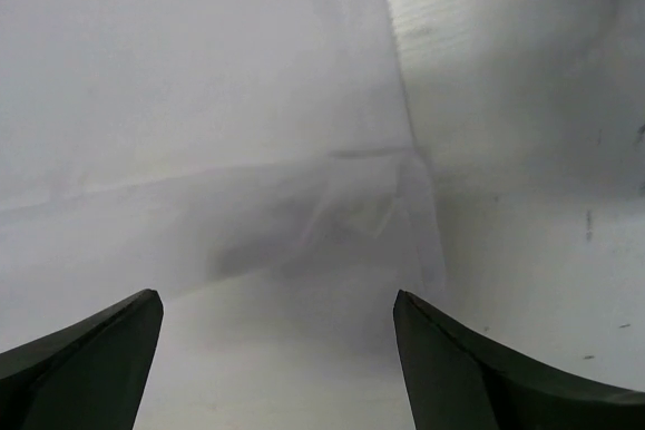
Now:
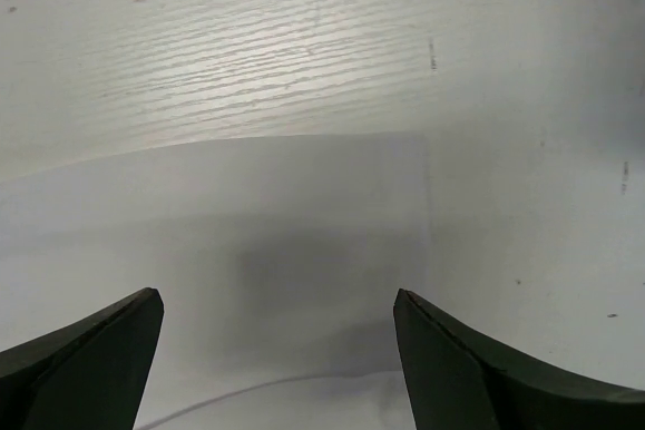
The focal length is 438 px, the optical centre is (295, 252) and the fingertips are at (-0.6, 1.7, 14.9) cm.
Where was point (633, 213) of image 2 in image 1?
[601, 260]
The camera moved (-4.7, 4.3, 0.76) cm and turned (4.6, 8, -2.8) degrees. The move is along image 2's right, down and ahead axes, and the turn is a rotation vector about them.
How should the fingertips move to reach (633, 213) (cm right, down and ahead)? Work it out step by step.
In image 1: (601, 260)
Lens distortion: small
Without the rotation = (601, 260) rotated by (-4.6, -8, 2.8) degrees = (518, 306)
Parallax in x = 518 - 633 = -115 px
Pixels from centre = 518 - 295 = 223 px
Depth = (focal length * move right - pixels from centre * move ahead) / parallax = (438 * (-4.7) - 223 * 0.76) / (-115) = (-2058.6 - 169.48) / (-115) = -2228.08 / (-115) = 19.4 cm
Right of the camera: about 15.2 cm
Down from the camera: about -1.8 cm
From the fingertips = (right, down, depth) - fingertips = (15.2, -1.8, 19.4) - (-0.6, 1.7, 14.9) = (15.8, -3.5, 4.5) cm
Between the fingers? no
